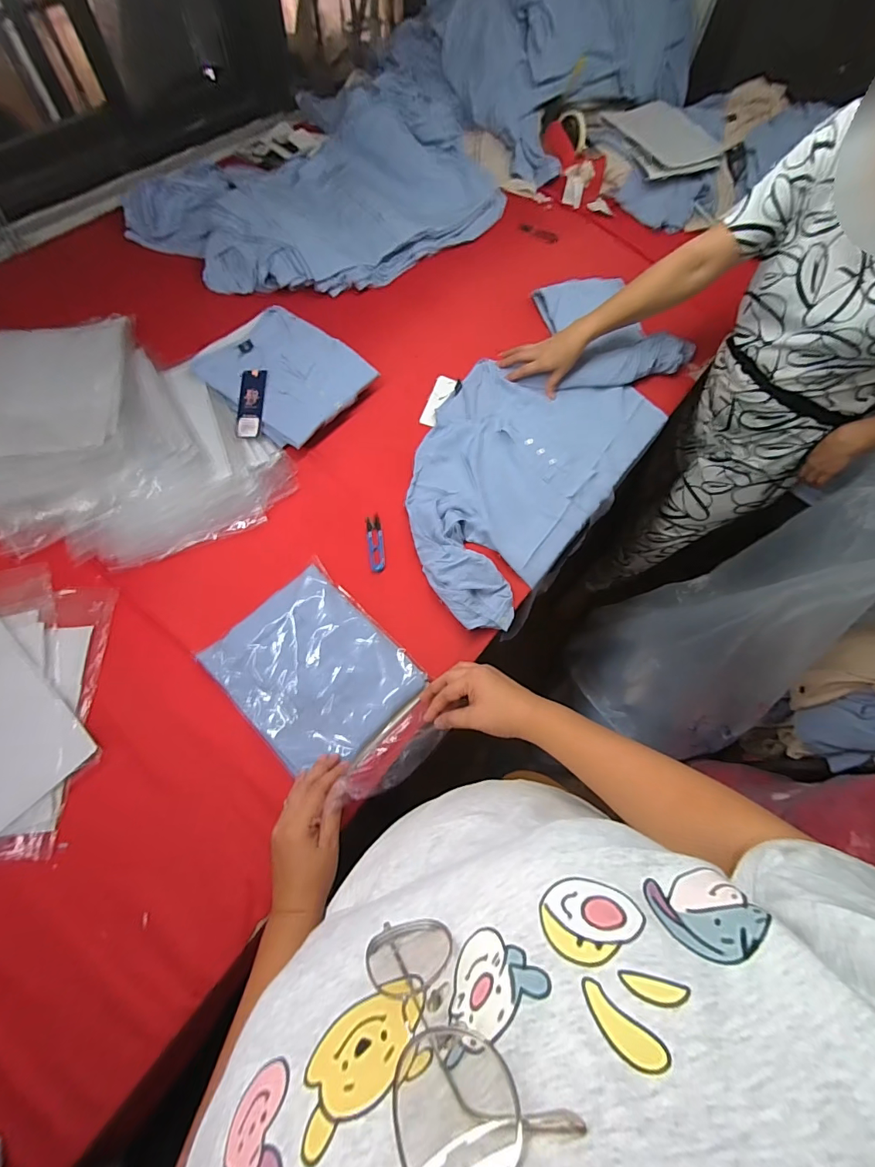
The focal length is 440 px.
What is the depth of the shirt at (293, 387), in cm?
77.3
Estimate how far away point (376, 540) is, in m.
0.72
